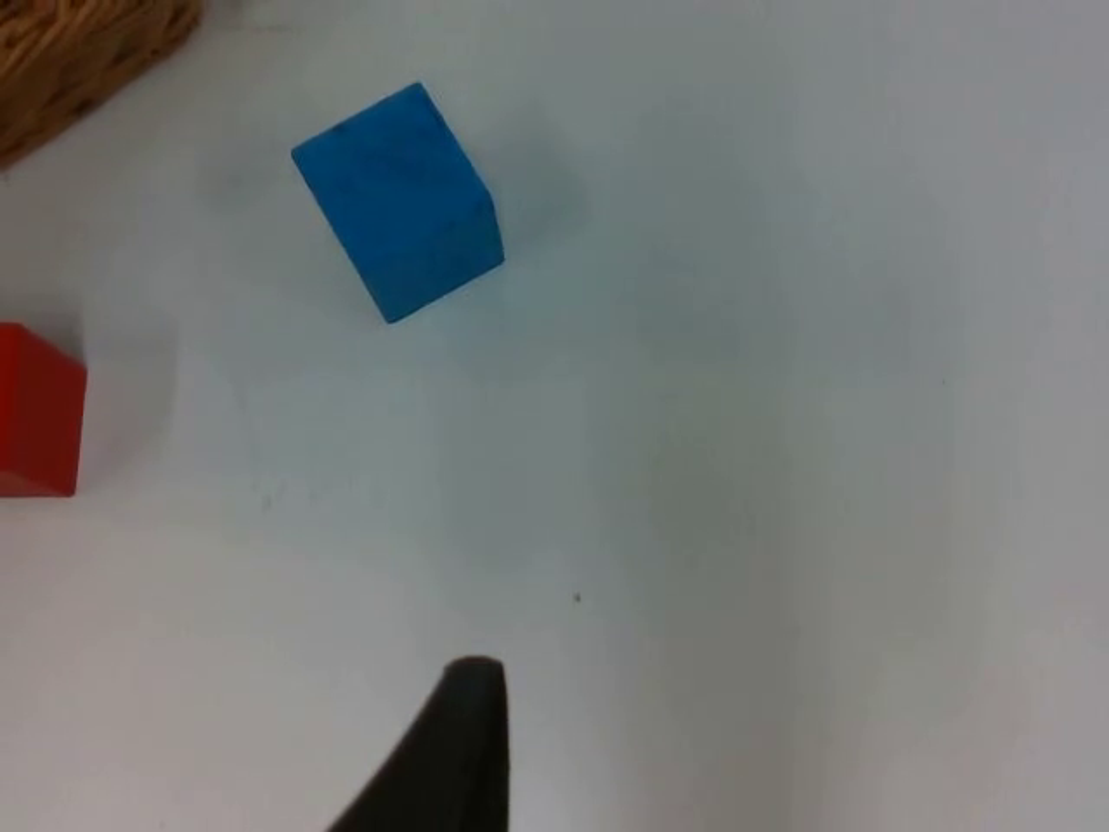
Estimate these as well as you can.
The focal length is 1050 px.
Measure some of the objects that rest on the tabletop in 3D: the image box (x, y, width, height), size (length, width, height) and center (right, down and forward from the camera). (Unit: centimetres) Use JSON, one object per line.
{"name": "blue cube", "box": [293, 83, 211, 239], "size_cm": [5.3, 4.9, 4.9], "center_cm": [-5.2, -7.0, 37.1]}

